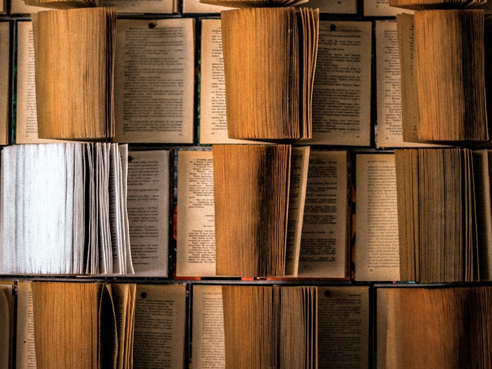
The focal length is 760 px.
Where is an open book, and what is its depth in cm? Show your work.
Position in the image: (134, 82)
Opposite edges: (17, 91), (193, 76)
Size in pixels = √((193 - 17)² + (91 - 76)²) = 177 px
True size ≈ 27.3 cm
Distance = focal length × true size / size in pixels = 760 × 27.3 / 177 = 117.2 cm
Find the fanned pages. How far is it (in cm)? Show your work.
Position in the image: (447, 214)
Opposite edges: (439, 148), (456, 280)
Size in pixels = √((456 - 439)² + (280 - 148)²) = 133 px
True size ≈ 18.9 cm
Distance = focal length × true size / size in pixels = 760 × 18.9 / 133 = 108.0 cm
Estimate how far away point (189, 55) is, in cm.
117.2
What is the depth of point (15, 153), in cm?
108.1
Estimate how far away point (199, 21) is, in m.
1.177
